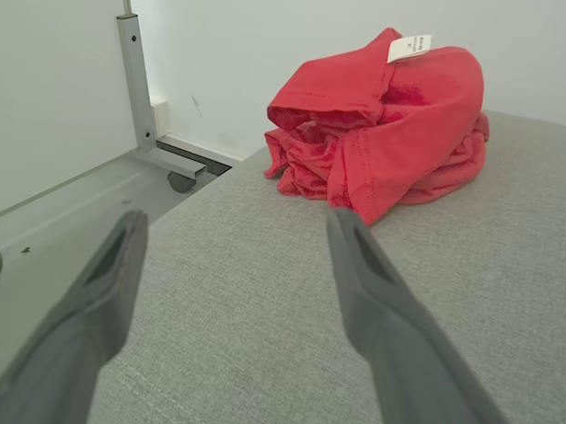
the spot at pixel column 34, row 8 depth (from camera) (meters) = 0.726
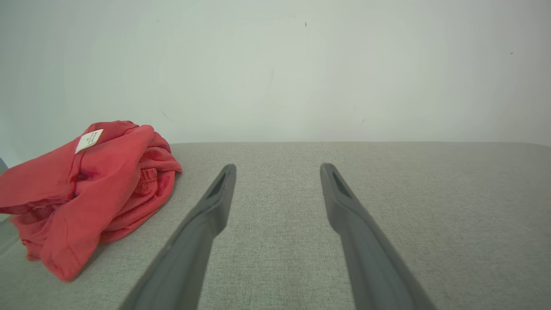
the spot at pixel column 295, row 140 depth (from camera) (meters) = 0.661
